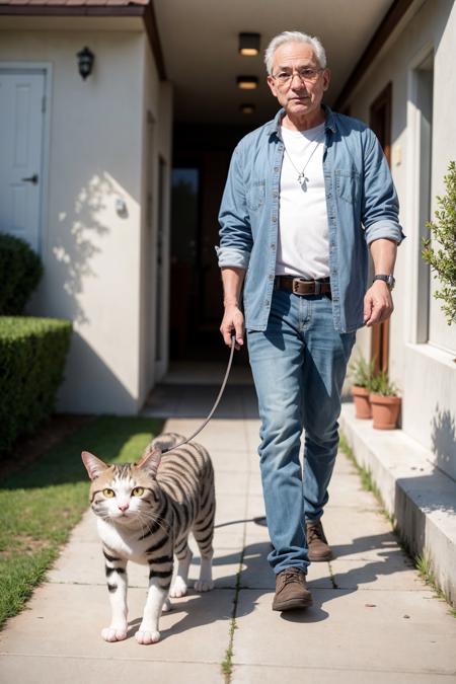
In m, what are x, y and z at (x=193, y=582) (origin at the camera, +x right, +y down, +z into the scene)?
(-0.15, 1.00, 3.54)

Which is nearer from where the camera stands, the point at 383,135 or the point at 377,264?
the point at 377,264

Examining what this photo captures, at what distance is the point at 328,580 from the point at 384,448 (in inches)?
66.3

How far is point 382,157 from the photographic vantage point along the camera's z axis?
11.1 feet

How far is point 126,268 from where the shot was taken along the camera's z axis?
7332mm

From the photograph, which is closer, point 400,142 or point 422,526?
point 422,526

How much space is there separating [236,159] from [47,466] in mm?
2823

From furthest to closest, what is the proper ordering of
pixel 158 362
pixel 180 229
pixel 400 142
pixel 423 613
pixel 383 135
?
pixel 180 229
pixel 158 362
pixel 383 135
pixel 400 142
pixel 423 613

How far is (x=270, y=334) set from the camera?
11.0ft

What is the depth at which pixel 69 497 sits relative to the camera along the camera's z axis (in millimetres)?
4797

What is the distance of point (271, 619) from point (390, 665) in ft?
1.72

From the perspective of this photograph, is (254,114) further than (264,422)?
Yes

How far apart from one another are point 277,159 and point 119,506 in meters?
1.49

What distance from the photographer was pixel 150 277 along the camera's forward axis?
334 inches

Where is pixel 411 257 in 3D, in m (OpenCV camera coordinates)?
(1.24, -0.57, 5.76)

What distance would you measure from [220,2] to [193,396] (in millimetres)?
3611

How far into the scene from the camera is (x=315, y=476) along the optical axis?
372 centimetres

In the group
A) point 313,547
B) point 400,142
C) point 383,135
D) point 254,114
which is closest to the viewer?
point 313,547

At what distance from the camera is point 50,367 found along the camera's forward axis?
6.45 metres

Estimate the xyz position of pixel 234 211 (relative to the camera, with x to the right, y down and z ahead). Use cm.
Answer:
(3, -54, 352)

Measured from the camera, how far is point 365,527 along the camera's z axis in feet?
14.2

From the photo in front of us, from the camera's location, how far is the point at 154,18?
282 inches

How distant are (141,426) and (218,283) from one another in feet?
26.8
